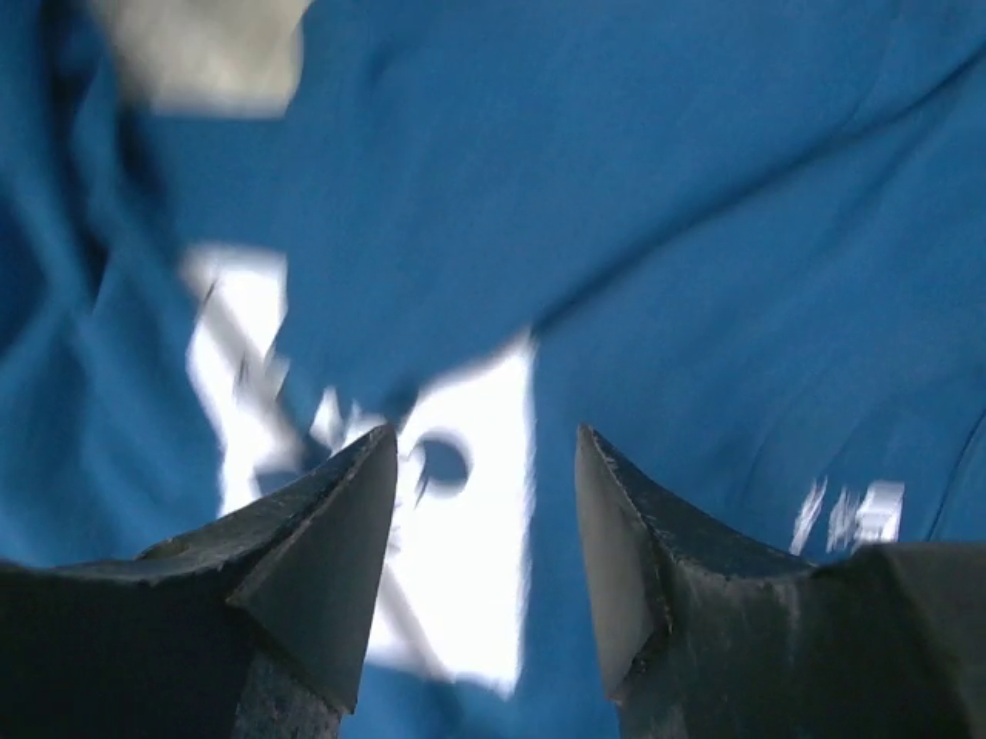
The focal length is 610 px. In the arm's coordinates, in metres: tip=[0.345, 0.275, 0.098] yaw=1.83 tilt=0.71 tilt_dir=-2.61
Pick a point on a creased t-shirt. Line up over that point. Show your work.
Creased t-shirt: at (683, 227)
Where the gripper would land: (542, 374)
Offset right in the picture ≈ 0.048 m
Offset up in the picture ≈ 0.053 m
Picture right, in the arm's axes = (cos(yaw), sin(yaw)) = (cos(1.83), sin(1.83)) = (-0.256, 0.967)
Picture up, in the arm's axes = (-sin(yaw), cos(yaw)) = (-0.967, -0.256)
Move = offset right × picture right + offset up × picture up = 0.048 × (-0.256, 0.967) + 0.053 × (-0.967, -0.256) = (-0.064, 0.033) m
Goal = tip + move = (0.345, 0.275) + (-0.064, 0.033) = (0.281, 0.308) m
Distance to move = √((-0.064)² + 0.033²) = 0.072 m
Already lined up (within 0.02 m)? 0.072 ≥ 0.02, so no
